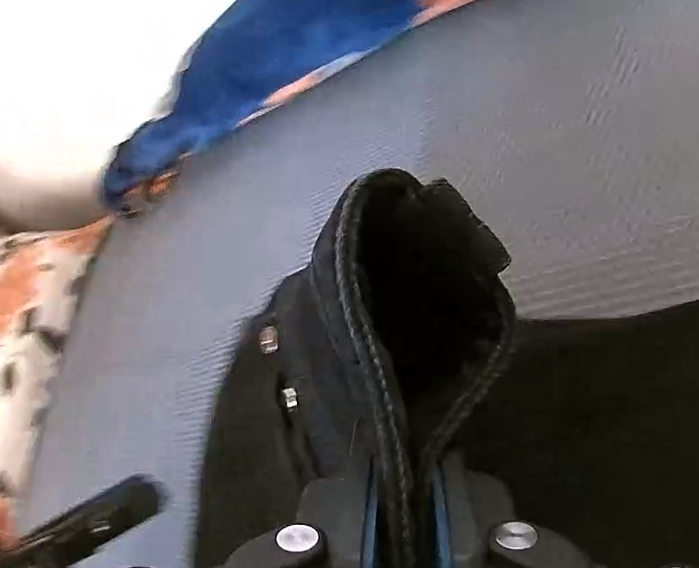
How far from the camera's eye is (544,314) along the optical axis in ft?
0.73

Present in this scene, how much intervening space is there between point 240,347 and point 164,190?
413 millimetres

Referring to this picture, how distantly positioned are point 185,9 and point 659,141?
1.724 feet

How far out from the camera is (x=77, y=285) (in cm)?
78.5

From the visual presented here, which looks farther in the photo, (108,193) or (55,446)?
(108,193)

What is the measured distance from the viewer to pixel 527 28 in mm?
322

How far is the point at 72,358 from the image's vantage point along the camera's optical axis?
0.69 m

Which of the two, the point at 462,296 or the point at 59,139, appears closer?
the point at 462,296

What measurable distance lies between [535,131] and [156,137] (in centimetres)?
47.4

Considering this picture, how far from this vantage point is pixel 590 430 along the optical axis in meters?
0.18

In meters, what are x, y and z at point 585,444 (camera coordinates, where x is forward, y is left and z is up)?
(0.179, -0.088, -0.061)

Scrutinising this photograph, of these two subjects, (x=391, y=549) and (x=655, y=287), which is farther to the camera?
(x=655, y=287)

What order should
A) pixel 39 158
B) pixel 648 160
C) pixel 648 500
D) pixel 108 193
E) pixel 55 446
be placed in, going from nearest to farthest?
pixel 648 500 < pixel 648 160 < pixel 55 446 < pixel 108 193 < pixel 39 158

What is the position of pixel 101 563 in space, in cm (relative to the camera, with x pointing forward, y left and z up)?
(39.7, 23.2, -24.9)

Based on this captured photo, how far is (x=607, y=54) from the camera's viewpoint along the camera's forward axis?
0.26 metres

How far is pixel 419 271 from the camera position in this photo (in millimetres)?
132

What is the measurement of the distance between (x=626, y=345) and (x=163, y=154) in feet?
1.91

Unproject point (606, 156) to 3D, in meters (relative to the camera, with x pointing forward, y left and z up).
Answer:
(0.235, -0.126, 0.064)

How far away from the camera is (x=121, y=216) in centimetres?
80.7

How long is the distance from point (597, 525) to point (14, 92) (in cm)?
93.9

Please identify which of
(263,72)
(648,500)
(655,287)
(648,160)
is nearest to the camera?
(648,500)

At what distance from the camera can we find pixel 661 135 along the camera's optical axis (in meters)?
0.22
